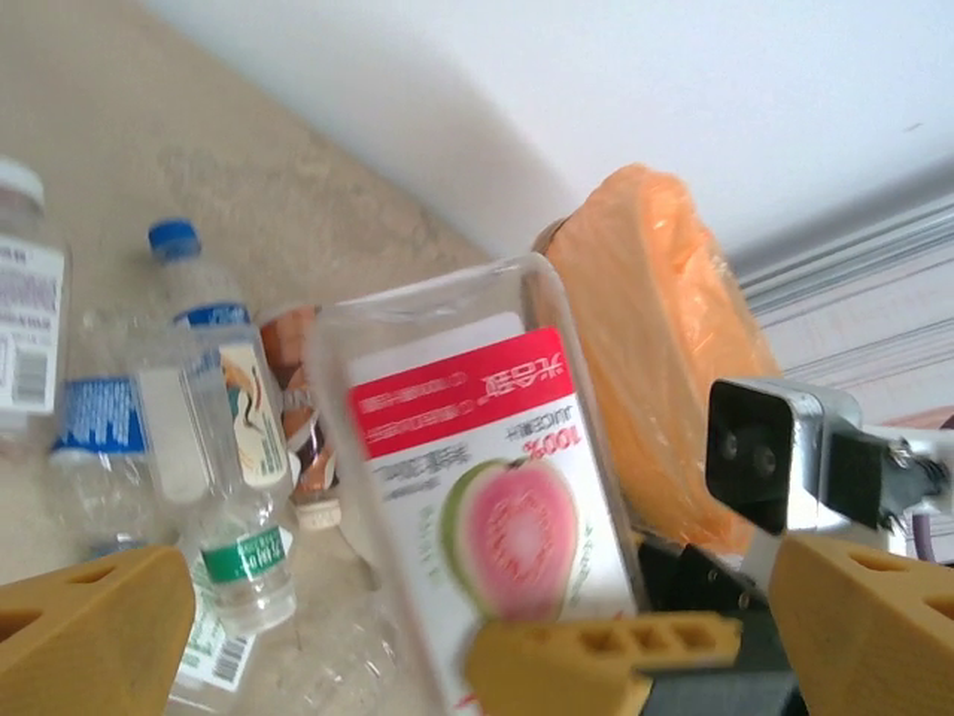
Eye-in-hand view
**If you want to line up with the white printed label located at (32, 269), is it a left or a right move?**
My answer: left.

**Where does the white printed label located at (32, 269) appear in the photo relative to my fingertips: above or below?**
In the photo, the white printed label located at (32, 269) is above the fingertips.

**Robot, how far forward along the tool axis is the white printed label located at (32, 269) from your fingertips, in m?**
Looks like 0.223 m.

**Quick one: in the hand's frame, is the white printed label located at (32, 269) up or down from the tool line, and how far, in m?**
Go 0.021 m down.

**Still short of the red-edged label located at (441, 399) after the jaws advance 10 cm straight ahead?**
No.

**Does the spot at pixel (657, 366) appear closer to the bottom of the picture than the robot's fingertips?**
No.

